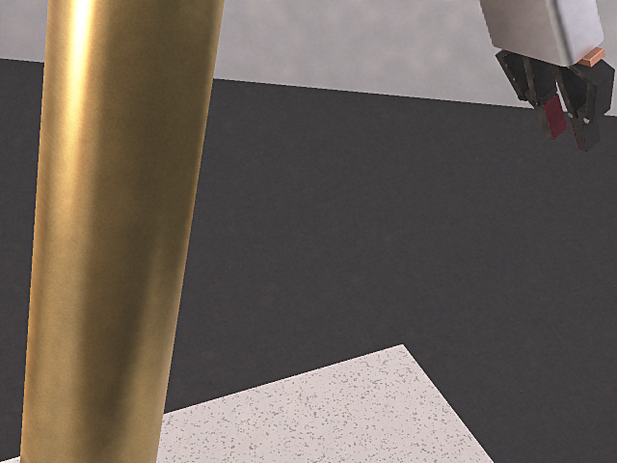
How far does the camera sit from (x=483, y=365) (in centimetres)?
228.4

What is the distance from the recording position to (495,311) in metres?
2.441

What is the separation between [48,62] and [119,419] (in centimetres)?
19.6

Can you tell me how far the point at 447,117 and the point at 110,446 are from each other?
109.40 inches

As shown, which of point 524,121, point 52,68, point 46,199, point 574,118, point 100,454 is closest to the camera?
point 52,68

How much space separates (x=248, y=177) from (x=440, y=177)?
0.563 meters

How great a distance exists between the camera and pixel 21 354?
89.06 inches

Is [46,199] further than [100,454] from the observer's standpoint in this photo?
No

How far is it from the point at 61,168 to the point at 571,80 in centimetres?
39.9

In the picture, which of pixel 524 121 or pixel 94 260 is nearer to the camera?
pixel 94 260

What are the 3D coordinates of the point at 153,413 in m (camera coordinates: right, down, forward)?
(-0.086, 0.101, 0.556)

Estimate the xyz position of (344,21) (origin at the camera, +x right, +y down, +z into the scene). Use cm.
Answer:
(11.6, -67.4, 320.4)

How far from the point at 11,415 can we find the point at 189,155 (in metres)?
1.782

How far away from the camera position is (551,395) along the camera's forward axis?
221.1cm

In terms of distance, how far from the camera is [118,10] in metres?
0.424

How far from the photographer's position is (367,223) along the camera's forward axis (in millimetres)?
2726

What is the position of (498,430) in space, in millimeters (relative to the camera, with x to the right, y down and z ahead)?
(405, 424, 2121)

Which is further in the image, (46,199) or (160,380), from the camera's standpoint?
(160,380)

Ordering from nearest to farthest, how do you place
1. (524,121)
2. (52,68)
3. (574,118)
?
(52,68)
(574,118)
(524,121)

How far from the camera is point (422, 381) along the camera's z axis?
41.07 inches

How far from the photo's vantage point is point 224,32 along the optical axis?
328.4 centimetres

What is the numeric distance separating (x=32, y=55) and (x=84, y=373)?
10.200 feet

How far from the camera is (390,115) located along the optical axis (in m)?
3.220
